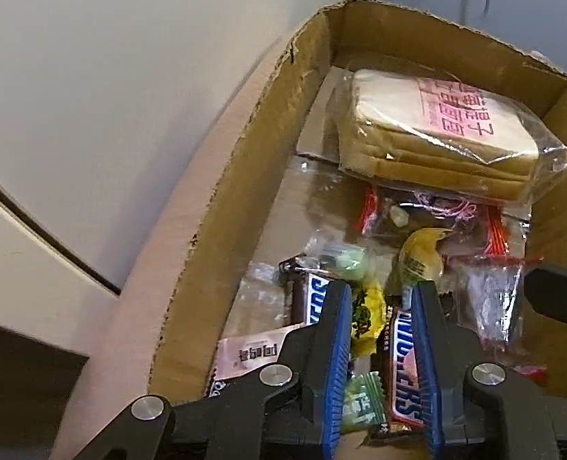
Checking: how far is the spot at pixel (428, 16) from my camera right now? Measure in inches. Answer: Around 8.4 in
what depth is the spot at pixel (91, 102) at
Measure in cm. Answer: Around 15.4 cm
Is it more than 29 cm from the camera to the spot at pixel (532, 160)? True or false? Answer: False
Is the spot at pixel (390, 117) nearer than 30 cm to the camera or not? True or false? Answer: True
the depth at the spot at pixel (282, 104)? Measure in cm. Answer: Around 21.3 cm
